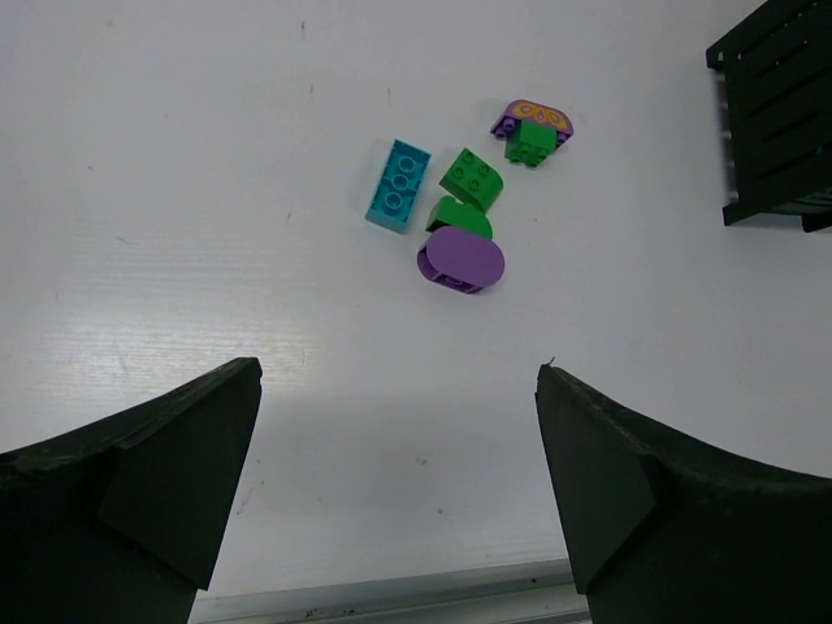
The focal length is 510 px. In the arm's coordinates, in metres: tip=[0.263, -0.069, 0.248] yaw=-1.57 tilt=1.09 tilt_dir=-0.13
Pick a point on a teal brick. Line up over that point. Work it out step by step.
Teal brick: pixel (398, 185)
Where the gripper would land: (324, 398)
Error right in the image ≈ 0.048 m
Error up in the image ≈ 0.167 m
Image right, in the arm's axes = (cos(yaw), sin(yaw)) = (cos(-1.57), sin(-1.57)) = (0.001, -1.000)
Image up, in the arm's axes = (-sin(yaw), cos(yaw)) = (1.000, 0.001)
Move = error right × image right + error up × image up = 0.048 × (0.001, -1.000) + 0.167 × (1.000, 0.001) = (0.167, -0.048) m
New position = tip + move = (0.263, -0.069) + (0.167, -0.048) = (0.430, -0.117) m
Length of the move = √(0.167² + (-0.048)²) = 0.174 m
Lined up to begin with (within 0.02 m)? 0.174 ≥ 0.02, so no
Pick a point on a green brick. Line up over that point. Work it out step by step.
Green brick: pixel (471, 177)
Where the gripper would land: (324, 398)
Error right in the image ≈ 0.105 m
Error up in the image ≈ 0.177 m
Image right, in the arm's axes = (cos(yaw), sin(yaw)) = (cos(-1.57), sin(-1.57)) = (0.001, -1.000)
Image up, in the arm's axes = (-sin(yaw), cos(yaw)) = (1.000, 0.001)
Move = error right × image right + error up × image up = 0.105 × (0.001, -1.000) + 0.177 × (1.000, 0.001) = (0.177, -0.105) m
New position = tip + move = (0.263, -0.069) + (0.177, -0.105) = (0.440, -0.174) m
Length of the move = √(0.177² + (-0.105)²) = 0.206 m
Lined up to begin with (within 0.02 m)? 0.206 ≥ 0.02, so no
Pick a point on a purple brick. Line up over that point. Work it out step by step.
Purple brick: pixel (462, 259)
Where the gripper would land: (324, 398)
Error right in the image ≈ 0.094 m
Error up in the image ≈ 0.104 m
Image right, in the arm's axes = (cos(yaw), sin(yaw)) = (cos(-1.57), sin(-1.57)) = (0.001, -1.000)
Image up, in the arm's axes = (-sin(yaw), cos(yaw)) = (1.000, 0.001)
Move = error right × image right + error up × image up = 0.094 × (0.001, -1.000) + 0.104 × (1.000, 0.001) = (0.104, -0.094) m
New position = tip + move = (0.263, -0.069) + (0.104, -0.094) = (0.367, -0.163) m
Length of the move = √(0.104² + (-0.094)²) = 0.140 m
Lined up to begin with (within 0.02 m)? 0.140 ≥ 0.02, so no
